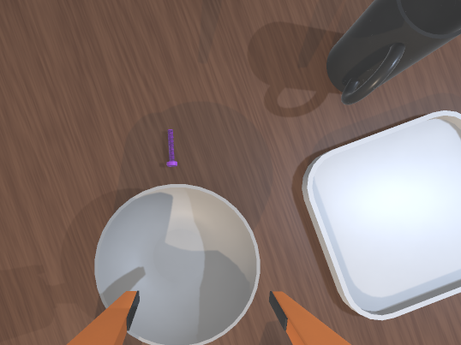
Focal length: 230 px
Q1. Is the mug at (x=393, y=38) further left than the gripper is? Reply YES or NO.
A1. NO

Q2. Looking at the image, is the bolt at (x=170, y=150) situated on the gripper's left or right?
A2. Left.

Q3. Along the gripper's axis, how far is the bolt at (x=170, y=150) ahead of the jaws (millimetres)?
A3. Still 119 millimetres.

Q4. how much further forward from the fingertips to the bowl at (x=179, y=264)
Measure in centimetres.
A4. Estimated 9.5 centimetres.

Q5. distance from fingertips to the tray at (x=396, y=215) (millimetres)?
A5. approx 245 millimetres

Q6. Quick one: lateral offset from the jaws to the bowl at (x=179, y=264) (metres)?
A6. 0.022 metres to the left.

